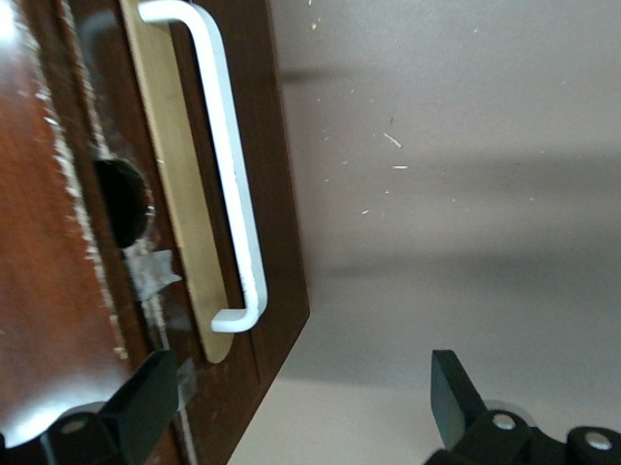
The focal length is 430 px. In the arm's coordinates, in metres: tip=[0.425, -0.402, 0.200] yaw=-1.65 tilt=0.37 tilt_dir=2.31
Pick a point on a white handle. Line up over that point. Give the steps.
White handle: at (164, 10)
Where the gripper would land: (384, 192)
Gap right in the picture ≈ -0.073 m
Gap up in the picture ≈ 0.130 m
Picture right, in the arm's axes = (cos(yaw), sin(yaw)) = (cos(-1.65), sin(-1.65)) = (-0.079, -0.997)
Picture up, in the arm's axes = (-sin(yaw), cos(yaw)) = (0.997, -0.079)
Move = gap right × picture right + gap up × picture up = -0.073 × (-0.079, -0.997) + 0.130 × (0.997, -0.079) = (0.135, 0.063) m
New position = tip + move = (0.425, -0.402) + (0.135, 0.063) = (0.560, -0.339) m
Distance to move = √(0.135² + 0.063²) = 0.149 m
Lined up before moving (within 0.02 m)? 0.149 ≥ 0.02, so no
